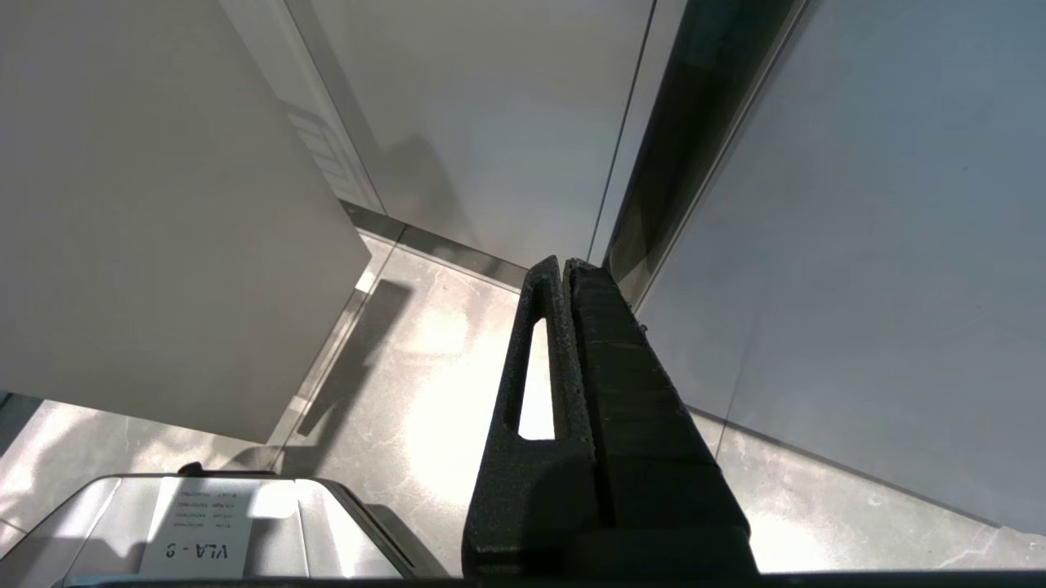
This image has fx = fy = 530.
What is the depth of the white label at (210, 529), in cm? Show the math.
Real span ~ 10.2 cm
Edges: (152, 520), (249, 536)
Span in the image = sqrt((249 - 152)**2 + (536 - 520)**2) = 98 px
Distance = focal length * real span / span in the image = 530 * 10.2 / 98 = 55.2 cm
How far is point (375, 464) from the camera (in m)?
0.808
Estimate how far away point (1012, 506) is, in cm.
68.3
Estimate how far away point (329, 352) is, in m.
0.862
